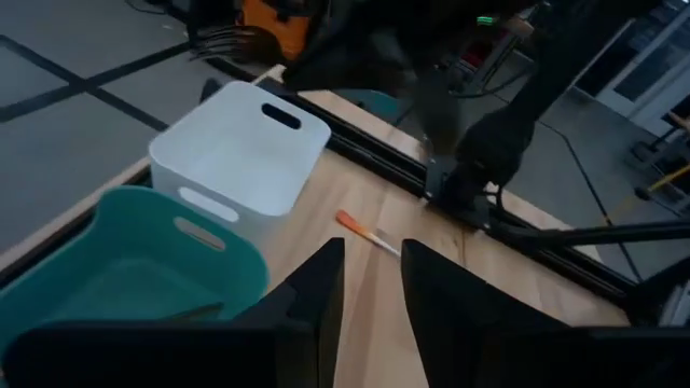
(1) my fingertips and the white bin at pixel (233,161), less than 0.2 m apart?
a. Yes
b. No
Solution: b
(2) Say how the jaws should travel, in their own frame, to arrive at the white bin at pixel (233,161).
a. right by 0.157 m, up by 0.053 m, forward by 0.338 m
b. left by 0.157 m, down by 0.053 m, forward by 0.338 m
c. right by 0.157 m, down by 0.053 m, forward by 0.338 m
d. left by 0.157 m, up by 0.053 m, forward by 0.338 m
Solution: b
